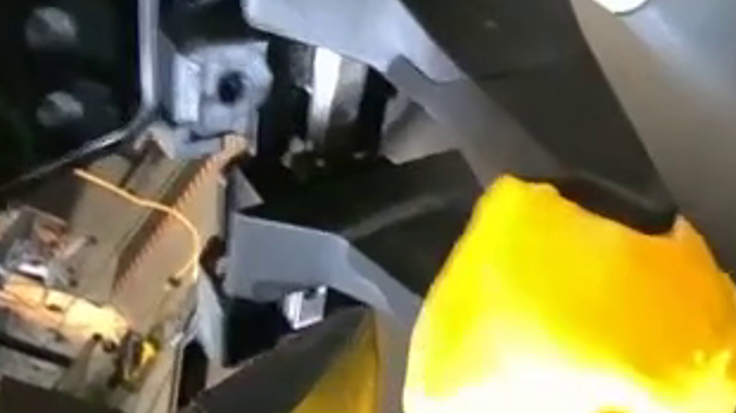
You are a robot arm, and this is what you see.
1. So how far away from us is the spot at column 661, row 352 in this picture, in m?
0.091 m
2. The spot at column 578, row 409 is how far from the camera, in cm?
9.3 cm
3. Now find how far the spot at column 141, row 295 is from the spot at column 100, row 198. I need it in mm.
1163 mm
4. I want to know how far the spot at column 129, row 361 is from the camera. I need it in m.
4.223 m
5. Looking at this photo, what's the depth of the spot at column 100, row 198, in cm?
541.8 cm
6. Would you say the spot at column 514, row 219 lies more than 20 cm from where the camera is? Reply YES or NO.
NO
